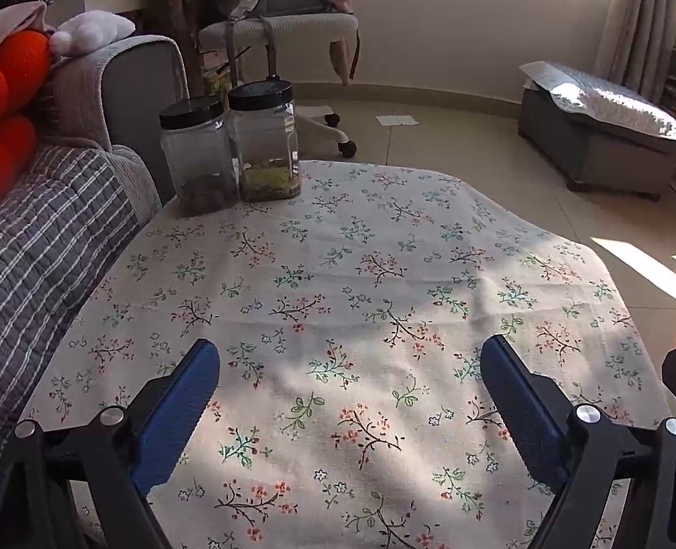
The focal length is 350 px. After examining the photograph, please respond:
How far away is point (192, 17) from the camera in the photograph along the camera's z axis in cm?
85.3

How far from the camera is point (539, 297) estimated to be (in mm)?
345

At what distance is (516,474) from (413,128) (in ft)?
4.670

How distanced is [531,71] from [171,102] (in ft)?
4.644

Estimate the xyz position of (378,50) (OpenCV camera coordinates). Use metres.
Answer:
(0.196, -1.123, 1.507)

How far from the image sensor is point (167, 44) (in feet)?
1.455

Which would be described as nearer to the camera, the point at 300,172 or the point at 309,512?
the point at 309,512

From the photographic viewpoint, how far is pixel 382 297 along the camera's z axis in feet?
1.206

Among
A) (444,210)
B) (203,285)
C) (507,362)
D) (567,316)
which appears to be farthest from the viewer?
(444,210)

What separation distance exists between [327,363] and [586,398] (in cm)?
24.7

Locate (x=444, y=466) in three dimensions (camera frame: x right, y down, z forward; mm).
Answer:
(80, 150, 235)

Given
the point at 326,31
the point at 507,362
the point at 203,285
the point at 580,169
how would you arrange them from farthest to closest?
1. the point at 580,169
2. the point at 326,31
3. the point at 203,285
4. the point at 507,362

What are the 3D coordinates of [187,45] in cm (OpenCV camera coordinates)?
(-48.9, -71.3, 87.0)

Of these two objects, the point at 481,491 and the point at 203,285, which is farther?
the point at 203,285

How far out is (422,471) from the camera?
0.759ft

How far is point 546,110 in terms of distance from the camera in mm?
1106

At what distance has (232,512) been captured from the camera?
209 mm

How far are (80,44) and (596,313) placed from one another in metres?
0.765

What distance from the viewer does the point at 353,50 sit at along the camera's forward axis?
116.8 centimetres

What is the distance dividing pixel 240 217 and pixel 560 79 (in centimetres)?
118.4

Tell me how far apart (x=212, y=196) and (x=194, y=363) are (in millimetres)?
431

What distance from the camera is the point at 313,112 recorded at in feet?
4.297

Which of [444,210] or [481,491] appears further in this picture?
[444,210]
